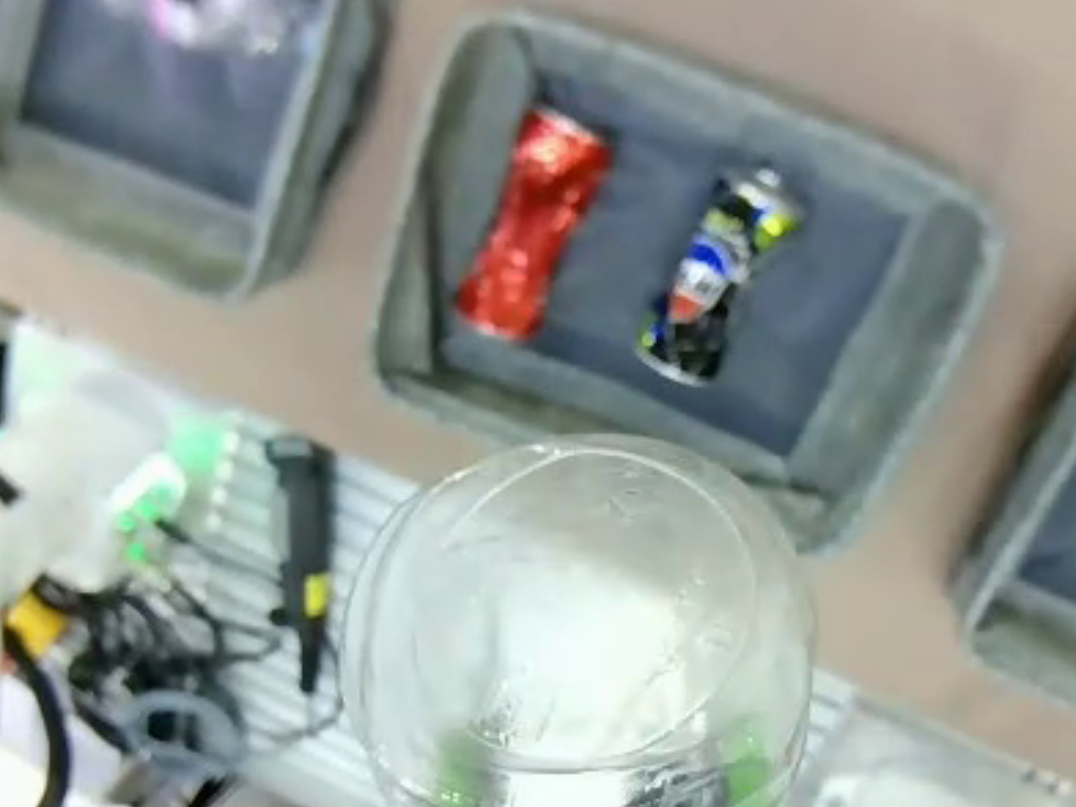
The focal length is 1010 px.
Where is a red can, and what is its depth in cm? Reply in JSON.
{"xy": [558, 171], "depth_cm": 49.4}
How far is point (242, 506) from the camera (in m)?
0.871
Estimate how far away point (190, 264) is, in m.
0.573
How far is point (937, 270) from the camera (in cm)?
50.1
